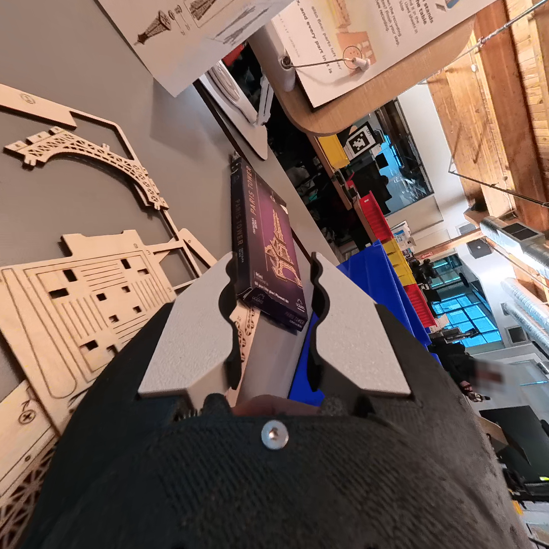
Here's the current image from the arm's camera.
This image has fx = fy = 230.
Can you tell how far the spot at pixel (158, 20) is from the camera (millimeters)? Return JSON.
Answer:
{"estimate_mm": 199}
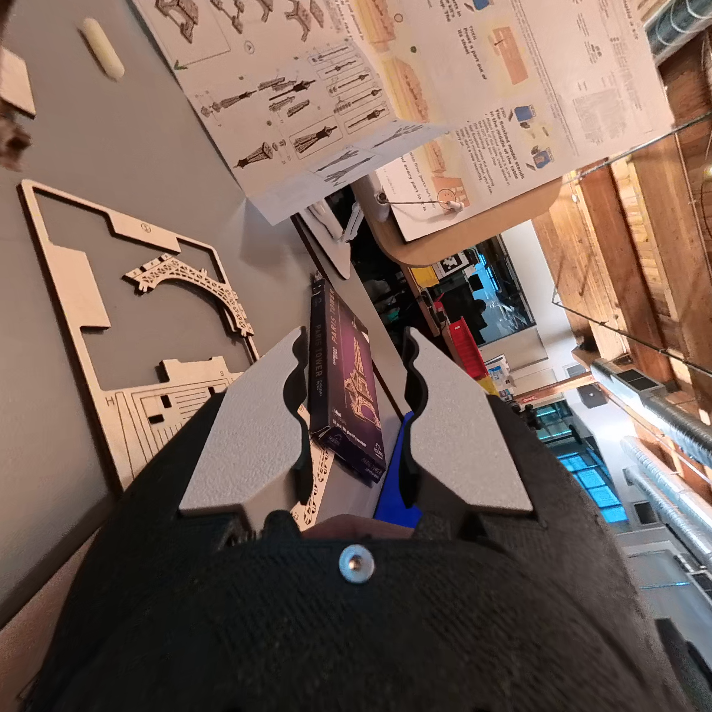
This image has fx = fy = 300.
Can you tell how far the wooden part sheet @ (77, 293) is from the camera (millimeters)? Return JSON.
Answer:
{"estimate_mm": 111}
